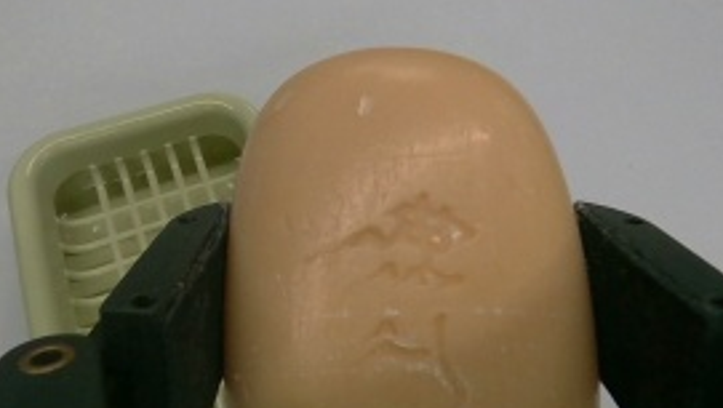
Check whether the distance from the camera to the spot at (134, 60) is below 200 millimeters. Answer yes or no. No
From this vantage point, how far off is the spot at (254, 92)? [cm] 24 centimeters
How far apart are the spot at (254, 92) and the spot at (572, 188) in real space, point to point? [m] 0.14 meters
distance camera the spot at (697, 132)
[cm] 26 centimeters
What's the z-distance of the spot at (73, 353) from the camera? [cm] 6 centimeters
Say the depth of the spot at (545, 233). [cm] 8 centimeters
